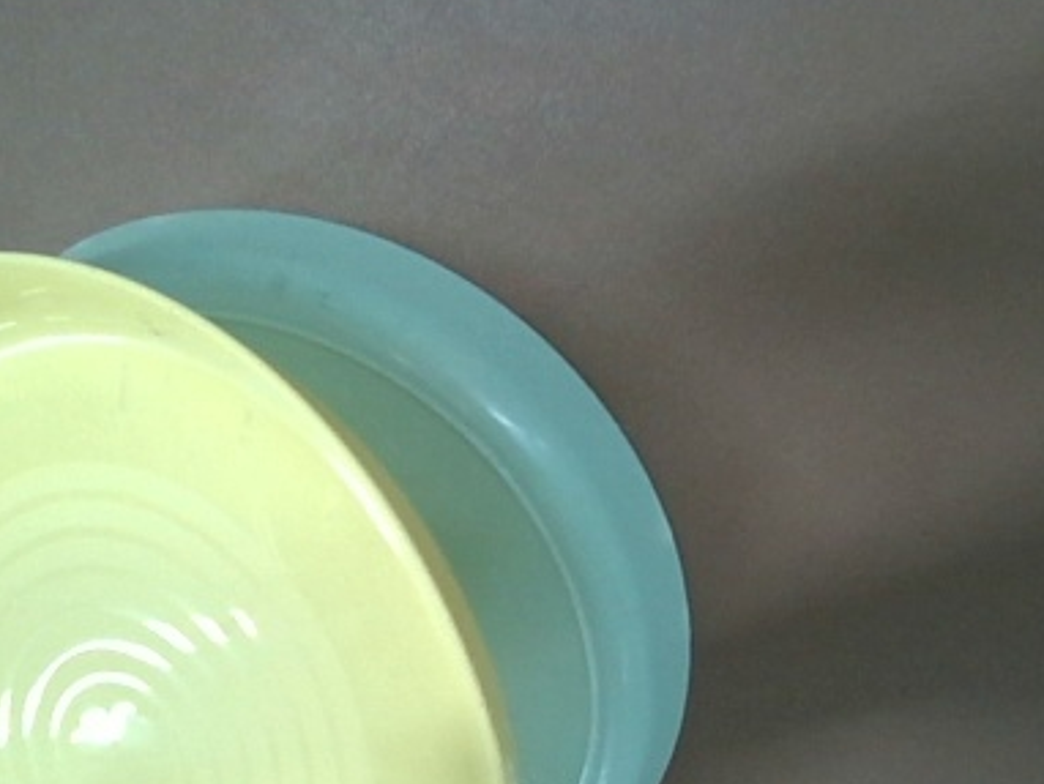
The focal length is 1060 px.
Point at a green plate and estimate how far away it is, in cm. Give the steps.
Pixel: (572, 542)
Opposite edges: (236, 210), (676, 743)
Apparent size = √((676 − 236)² + (743 − 210)²) = 691 px
Actual size ≈ 14.2 cm
Depth = focal length × actual size / apparent size = 1060 × 14.2 / 691 = 21.8 cm
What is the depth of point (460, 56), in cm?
19.1
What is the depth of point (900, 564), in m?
0.207
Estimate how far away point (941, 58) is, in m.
0.176
